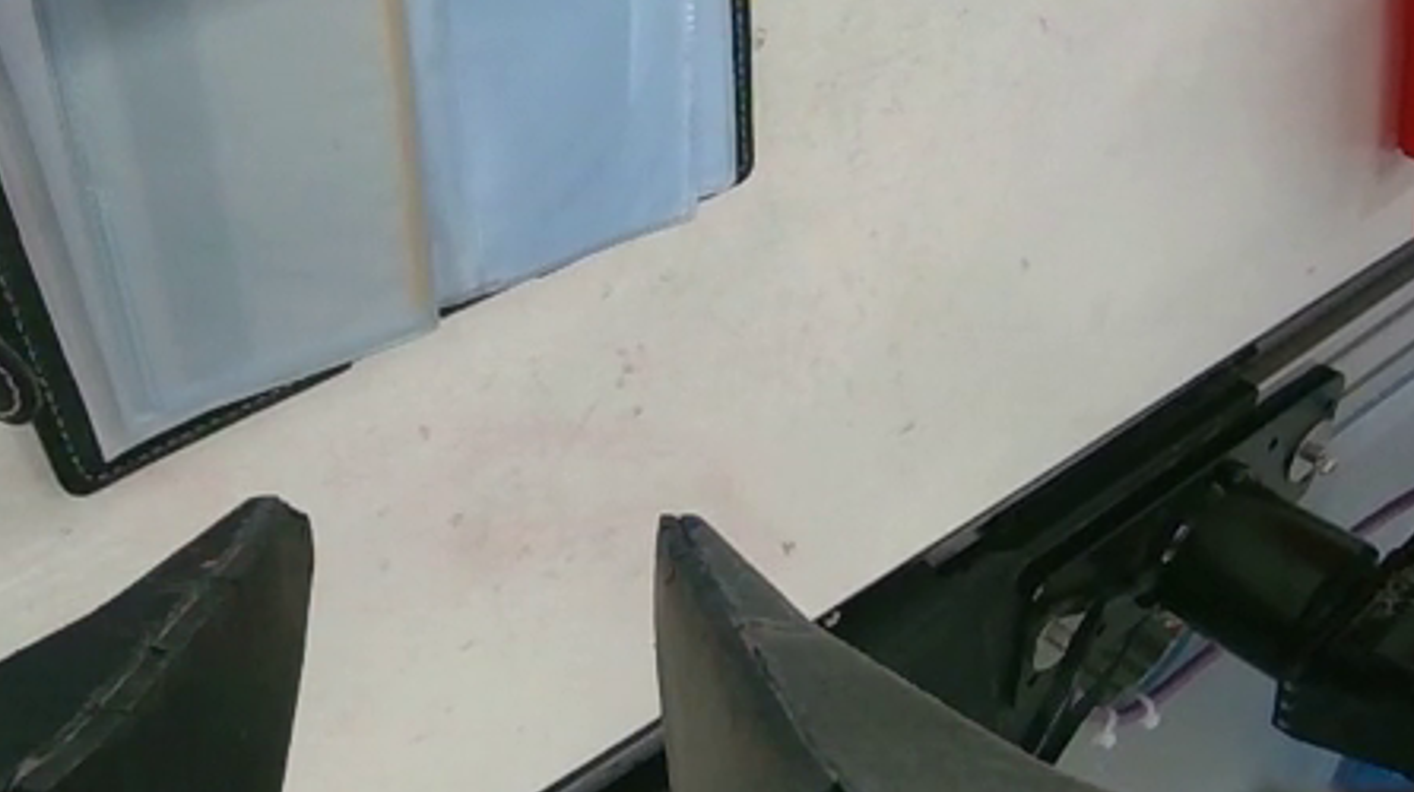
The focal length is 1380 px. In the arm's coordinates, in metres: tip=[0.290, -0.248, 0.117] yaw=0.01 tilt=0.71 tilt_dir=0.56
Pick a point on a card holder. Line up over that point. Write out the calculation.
Card holder: at (188, 255)
Spot straight below the gripper: (130, 227)
Gap right in the picture ≈ 0.009 m
Gap up in the picture ≈ -0.007 m
Picture right, in the arm's axes = (cos(yaw), sin(yaw)) = (cos(0.01), sin(0.01)) = (1.000, 0.010)
Picture up, in the arm's axes = (-sin(yaw), cos(yaw)) = (-0.010, 1.000)
Move = gap right * picture right + gap up * picture up = 0.009 * (1.000, 0.010) + (-0.007) * (-0.010, 1.000) = (0.009, -0.007) m
New position = tip + move = (0.290, -0.248) + (0.009, -0.007) = (0.299, -0.255) m
Length of the move = sqrt(0.009^2 + (-0.007)^2) = 0.011 m
Lined up before moving (within 0.02 m)? 0.011 < 0.02, so yes
